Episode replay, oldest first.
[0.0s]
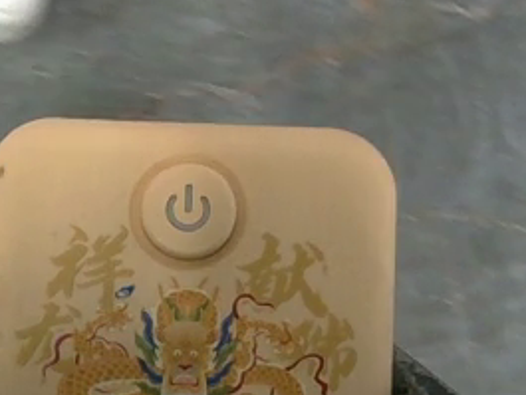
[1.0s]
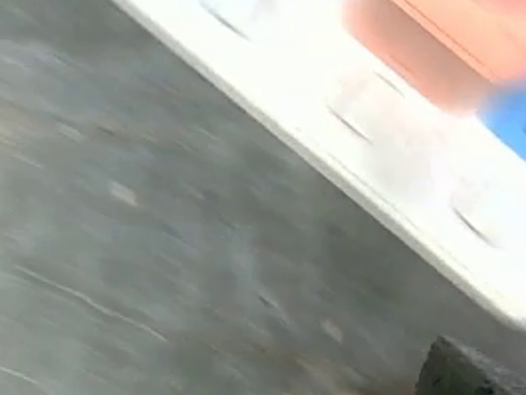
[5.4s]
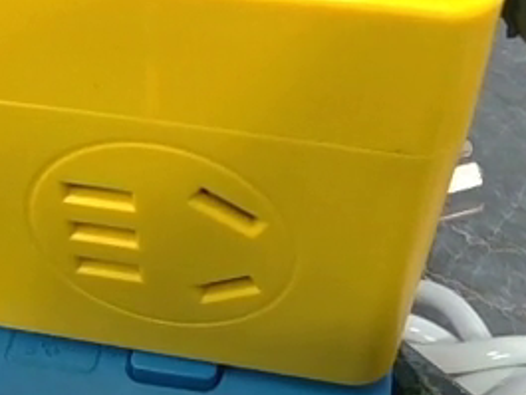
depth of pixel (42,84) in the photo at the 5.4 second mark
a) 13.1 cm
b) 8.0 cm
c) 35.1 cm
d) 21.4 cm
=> b
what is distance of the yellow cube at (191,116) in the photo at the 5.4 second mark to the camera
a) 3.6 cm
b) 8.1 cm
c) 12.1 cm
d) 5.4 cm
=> b
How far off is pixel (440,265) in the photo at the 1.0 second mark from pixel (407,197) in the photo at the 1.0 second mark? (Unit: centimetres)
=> 2.2 cm
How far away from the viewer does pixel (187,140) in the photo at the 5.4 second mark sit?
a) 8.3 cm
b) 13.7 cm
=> a
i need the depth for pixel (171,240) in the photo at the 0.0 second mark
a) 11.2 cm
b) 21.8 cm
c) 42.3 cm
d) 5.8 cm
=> a
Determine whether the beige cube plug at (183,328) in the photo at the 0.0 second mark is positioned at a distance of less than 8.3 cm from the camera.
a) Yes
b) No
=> b
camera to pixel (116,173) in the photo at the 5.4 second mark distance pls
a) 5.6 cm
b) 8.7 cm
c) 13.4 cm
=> b
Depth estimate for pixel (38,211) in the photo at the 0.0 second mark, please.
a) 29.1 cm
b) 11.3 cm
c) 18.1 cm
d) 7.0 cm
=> b
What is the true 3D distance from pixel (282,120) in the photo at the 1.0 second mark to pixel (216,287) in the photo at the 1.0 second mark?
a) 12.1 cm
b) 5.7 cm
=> b
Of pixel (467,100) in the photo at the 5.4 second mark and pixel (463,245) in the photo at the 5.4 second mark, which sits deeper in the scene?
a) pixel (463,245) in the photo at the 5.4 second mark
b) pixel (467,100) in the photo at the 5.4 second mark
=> a
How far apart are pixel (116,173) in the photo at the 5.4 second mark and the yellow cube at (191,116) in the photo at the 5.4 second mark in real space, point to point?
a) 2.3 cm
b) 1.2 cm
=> b
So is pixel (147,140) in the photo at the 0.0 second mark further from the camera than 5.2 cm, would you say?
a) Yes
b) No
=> a
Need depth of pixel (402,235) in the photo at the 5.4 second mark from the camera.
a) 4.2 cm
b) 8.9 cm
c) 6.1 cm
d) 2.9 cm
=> b
